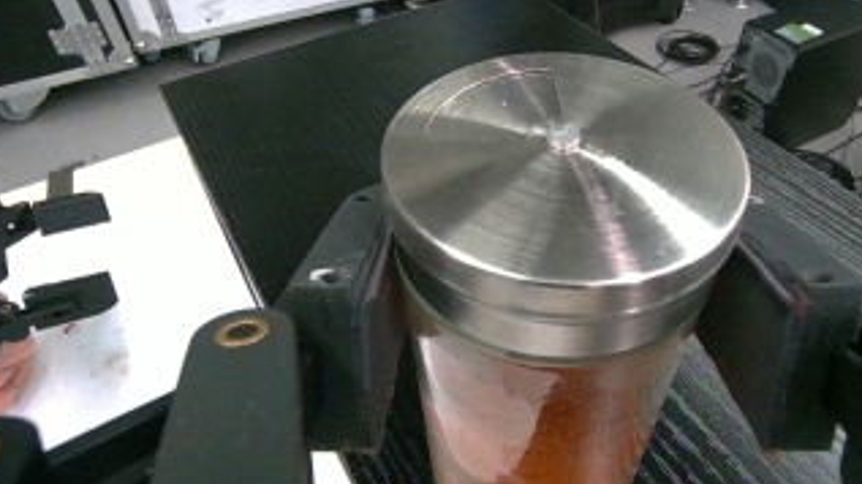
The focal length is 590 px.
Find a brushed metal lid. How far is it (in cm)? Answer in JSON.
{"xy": [566, 169], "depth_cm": 6.6}
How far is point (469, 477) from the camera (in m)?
0.090
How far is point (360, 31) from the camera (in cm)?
30.3
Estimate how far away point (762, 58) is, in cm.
145.0
